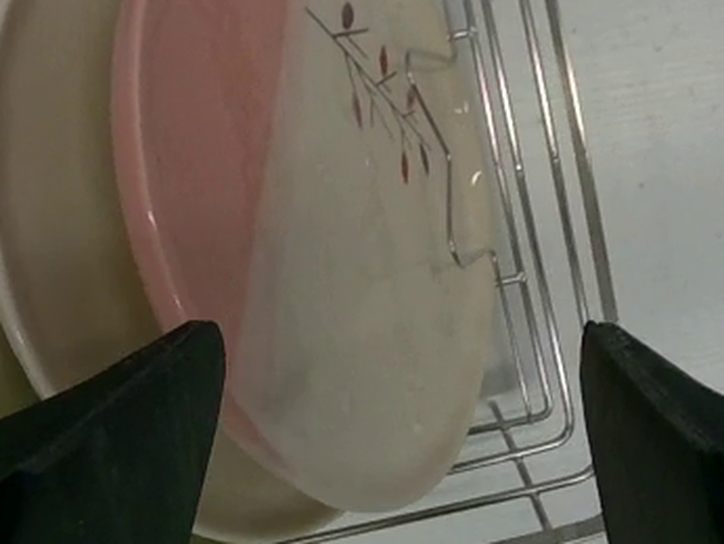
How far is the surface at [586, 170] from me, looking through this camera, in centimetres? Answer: Estimated at 36.8 centimetres.
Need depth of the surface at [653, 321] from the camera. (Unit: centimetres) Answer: Roughly 37.4 centimetres.
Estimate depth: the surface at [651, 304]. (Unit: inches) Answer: 14.7 inches from the camera.
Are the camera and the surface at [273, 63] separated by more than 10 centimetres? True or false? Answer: true
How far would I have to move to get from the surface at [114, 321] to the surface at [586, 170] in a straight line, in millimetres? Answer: It's about 238 millimetres.
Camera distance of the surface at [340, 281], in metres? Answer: Looks like 0.252 metres.
